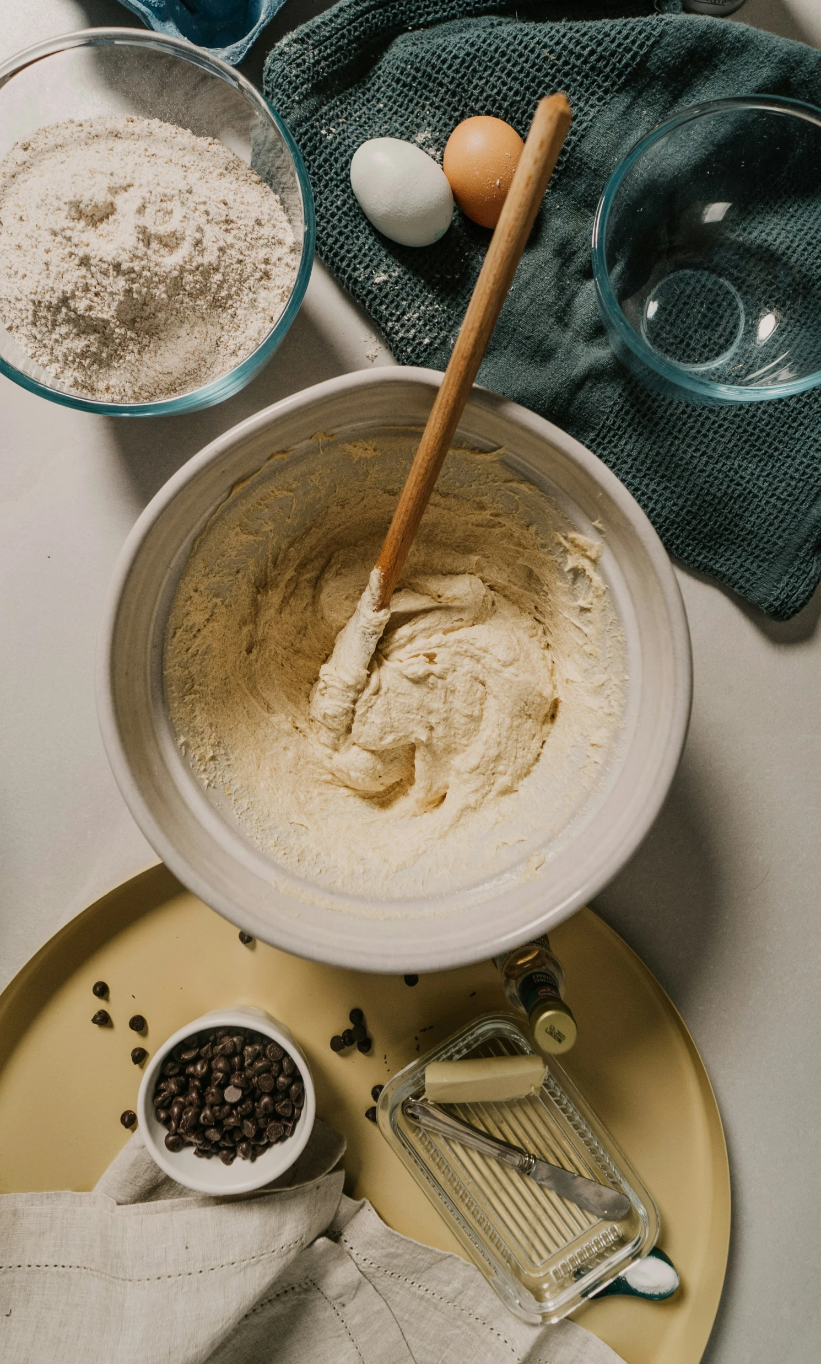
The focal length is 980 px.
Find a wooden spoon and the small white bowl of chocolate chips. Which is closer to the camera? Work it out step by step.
Wooden spoon: pixel (441, 422), depth ≈ 41.0 cm
Small white bowl of chocolate chips: pixel (227, 1102), depth ≈ 50.3 cm
Comparison: 41.0 < 50.3
Closer to the camera: wooden spoon
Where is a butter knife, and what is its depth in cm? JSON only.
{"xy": [520, 1160], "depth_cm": 52.6}
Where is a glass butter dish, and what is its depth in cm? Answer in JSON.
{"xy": [513, 1202], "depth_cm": 54.6}
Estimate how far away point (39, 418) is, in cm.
54.7
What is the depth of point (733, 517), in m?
0.54
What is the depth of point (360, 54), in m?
0.51
